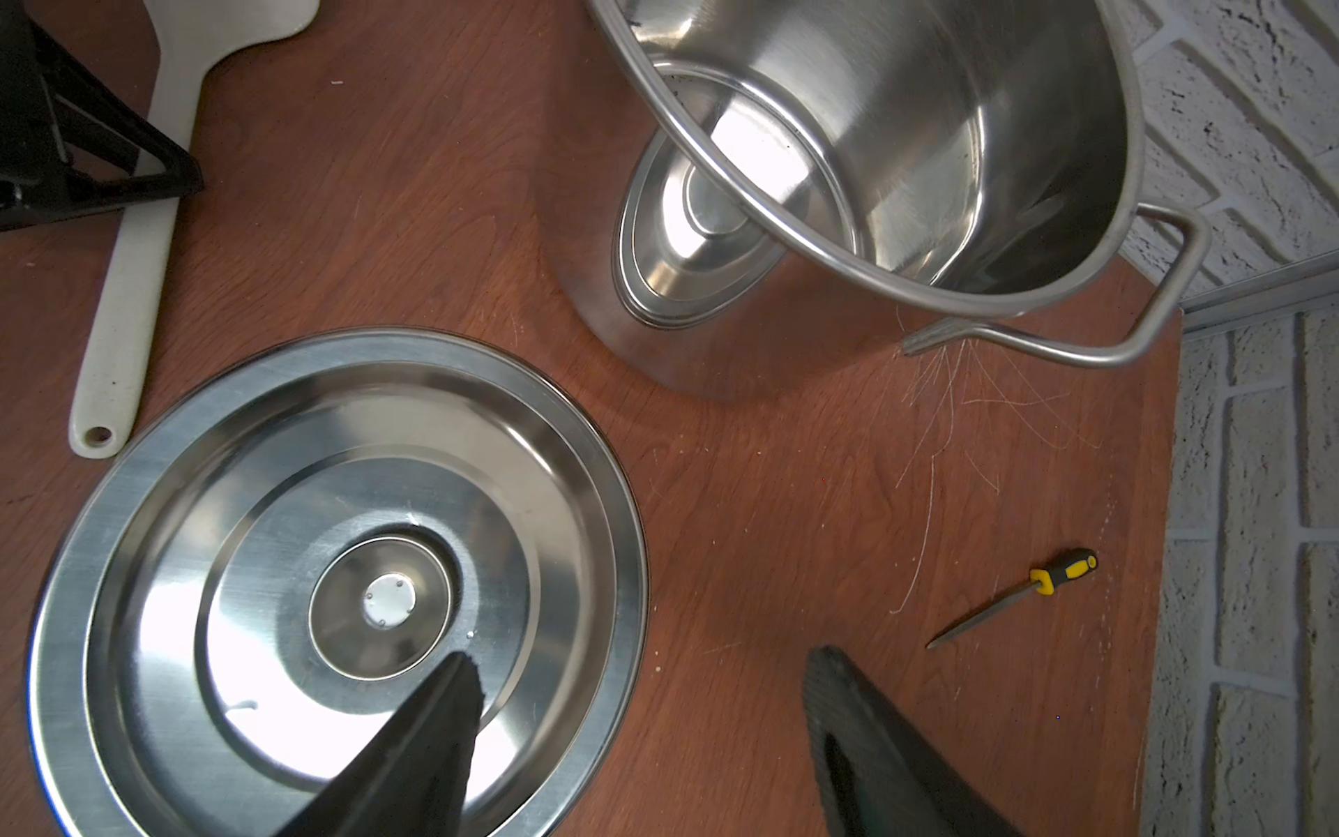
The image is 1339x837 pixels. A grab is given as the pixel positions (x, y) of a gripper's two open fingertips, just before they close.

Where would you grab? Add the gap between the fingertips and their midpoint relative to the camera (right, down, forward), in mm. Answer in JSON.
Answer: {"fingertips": [[1043, 549], [1048, 603]], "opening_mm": 38, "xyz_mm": [309, 119, 366]}

